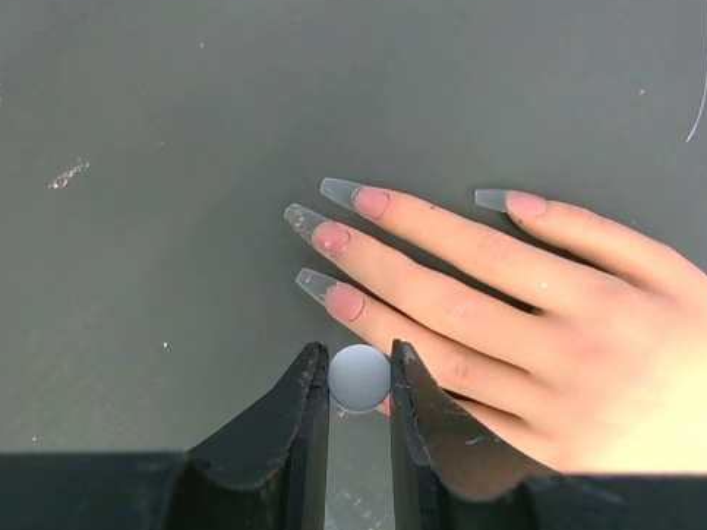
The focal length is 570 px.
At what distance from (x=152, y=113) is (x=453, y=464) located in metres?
0.150

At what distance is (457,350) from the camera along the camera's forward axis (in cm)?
18.2

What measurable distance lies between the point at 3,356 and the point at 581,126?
0.687 feet

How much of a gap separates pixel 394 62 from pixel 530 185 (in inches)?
2.56

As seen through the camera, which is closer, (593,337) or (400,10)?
(593,337)

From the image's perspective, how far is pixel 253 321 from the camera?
18.5 cm

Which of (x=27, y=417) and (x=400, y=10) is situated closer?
(x=27, y=417)

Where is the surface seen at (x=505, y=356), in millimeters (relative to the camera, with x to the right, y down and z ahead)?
(48, 29, 178)

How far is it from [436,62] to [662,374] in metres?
0.127

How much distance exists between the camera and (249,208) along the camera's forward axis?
0.186m

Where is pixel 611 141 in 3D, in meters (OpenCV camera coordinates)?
(0.097, -0.046, 0.215)

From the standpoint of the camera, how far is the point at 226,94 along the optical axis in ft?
0.608

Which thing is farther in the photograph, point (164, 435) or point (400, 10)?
point (400, 10)

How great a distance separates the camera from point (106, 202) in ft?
0.579

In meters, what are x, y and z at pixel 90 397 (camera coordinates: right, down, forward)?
(-0.081, 0.041, 0.174)

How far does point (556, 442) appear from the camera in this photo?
18.2 centimetres

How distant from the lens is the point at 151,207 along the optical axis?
0.179 metres

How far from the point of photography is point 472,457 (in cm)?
7.6

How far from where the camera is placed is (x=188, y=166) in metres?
0.182

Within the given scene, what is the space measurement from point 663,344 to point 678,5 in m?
0.138

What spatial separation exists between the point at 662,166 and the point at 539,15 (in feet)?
0.243
